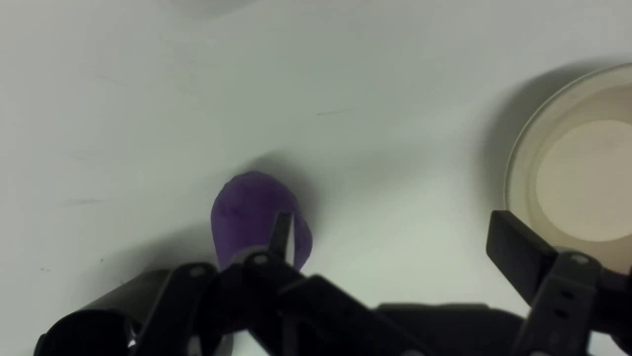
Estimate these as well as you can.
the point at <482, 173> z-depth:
10.8 inches
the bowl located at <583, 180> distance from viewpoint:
10.5 inches
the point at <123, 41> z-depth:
11.3 inches
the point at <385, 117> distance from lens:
10.8 inches
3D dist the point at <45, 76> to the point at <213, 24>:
5.9 inches
